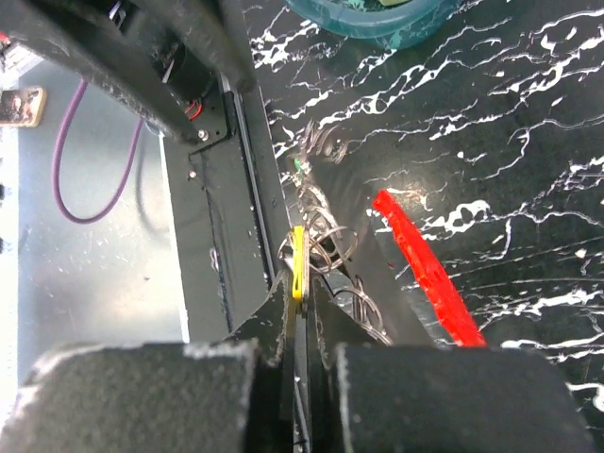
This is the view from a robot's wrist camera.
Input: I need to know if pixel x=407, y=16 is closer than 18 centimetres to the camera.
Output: no
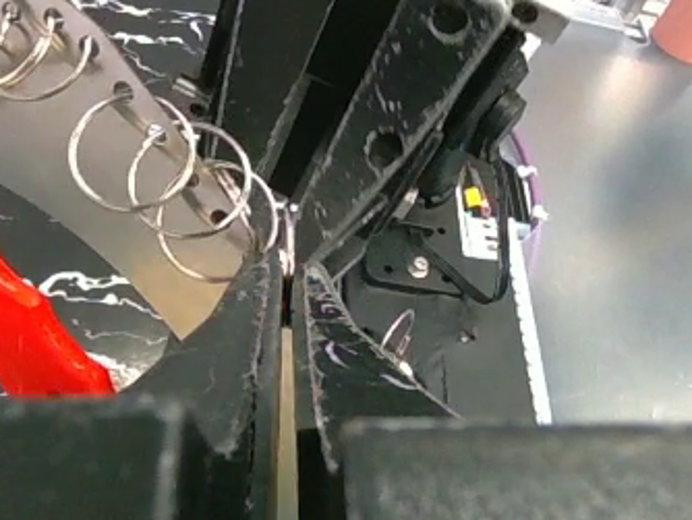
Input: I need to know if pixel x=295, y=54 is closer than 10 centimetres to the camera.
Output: no
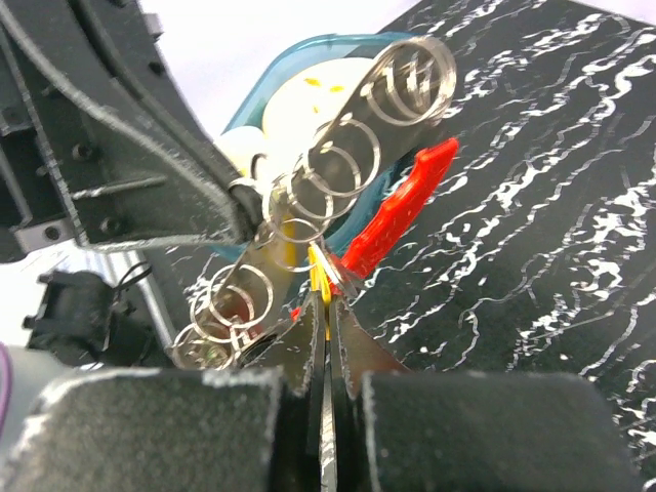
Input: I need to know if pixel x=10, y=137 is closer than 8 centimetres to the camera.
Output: no
